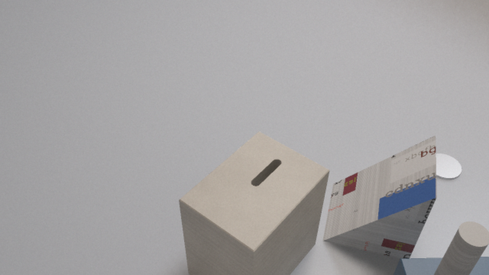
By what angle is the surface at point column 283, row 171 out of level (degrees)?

0

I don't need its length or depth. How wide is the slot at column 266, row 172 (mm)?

5

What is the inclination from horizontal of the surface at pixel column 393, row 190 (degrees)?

49

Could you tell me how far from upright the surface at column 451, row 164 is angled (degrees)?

90

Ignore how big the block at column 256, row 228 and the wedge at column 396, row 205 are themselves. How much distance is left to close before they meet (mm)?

6

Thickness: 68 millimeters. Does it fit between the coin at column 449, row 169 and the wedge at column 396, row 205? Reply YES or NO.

NO

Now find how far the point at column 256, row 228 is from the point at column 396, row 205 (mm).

93

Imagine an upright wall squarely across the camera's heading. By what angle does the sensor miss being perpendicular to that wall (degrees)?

46

